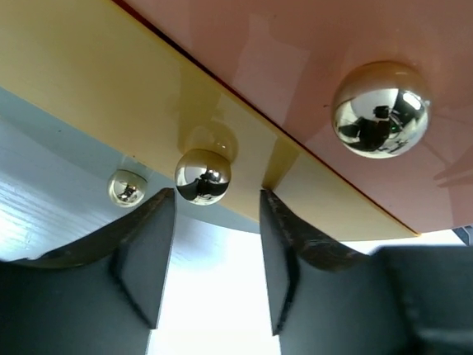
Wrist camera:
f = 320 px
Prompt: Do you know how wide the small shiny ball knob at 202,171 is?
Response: 2.1 centimeters

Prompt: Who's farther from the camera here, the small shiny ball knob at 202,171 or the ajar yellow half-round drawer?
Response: The small shiny ball knob

